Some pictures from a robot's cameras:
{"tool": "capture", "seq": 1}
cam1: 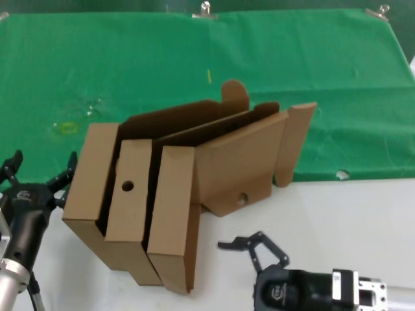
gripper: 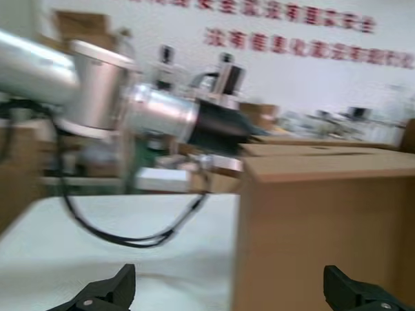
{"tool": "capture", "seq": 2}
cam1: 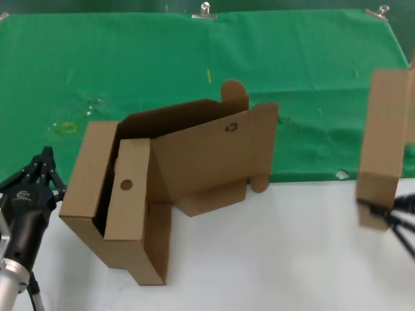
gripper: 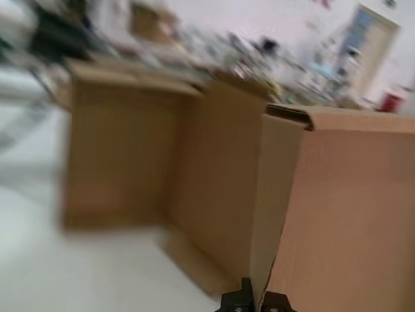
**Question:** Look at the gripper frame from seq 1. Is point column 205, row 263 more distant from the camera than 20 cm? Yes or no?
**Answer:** yes

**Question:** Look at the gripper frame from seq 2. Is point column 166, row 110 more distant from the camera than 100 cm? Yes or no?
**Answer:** no

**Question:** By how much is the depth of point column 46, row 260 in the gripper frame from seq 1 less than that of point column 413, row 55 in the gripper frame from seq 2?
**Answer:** 548.2 cm

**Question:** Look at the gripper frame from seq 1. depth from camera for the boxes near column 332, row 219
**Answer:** about 28.6 cm

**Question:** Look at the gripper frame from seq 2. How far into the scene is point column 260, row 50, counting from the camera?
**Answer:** about 457.7 cm

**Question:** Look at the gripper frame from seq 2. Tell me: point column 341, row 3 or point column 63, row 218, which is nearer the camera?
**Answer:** point column 63, row 218

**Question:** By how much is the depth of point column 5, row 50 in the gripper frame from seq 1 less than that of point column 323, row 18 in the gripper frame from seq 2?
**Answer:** 497.3 cm

